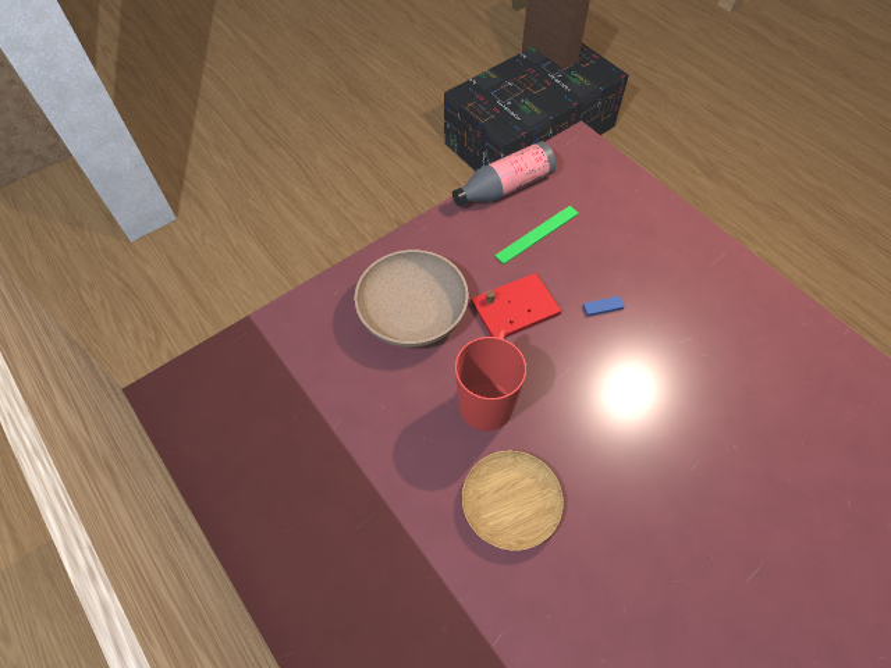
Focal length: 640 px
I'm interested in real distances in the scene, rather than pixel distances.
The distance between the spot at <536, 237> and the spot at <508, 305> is 6.2 inches.
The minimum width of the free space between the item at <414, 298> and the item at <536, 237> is 3.7 inches.
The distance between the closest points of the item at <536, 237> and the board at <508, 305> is 1.7 inches.
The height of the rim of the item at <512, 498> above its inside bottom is 0.6 inches.
